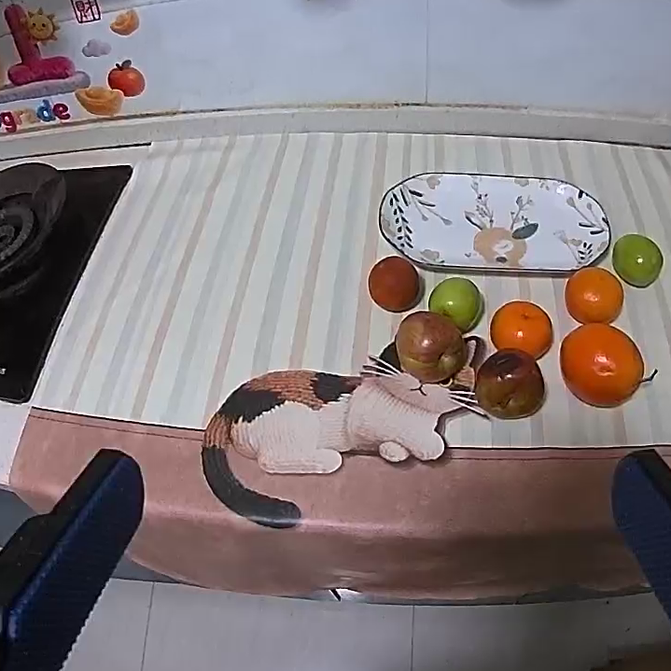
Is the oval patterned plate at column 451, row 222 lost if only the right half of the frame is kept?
No.
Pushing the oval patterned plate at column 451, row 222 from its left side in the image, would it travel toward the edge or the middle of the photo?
The edge.
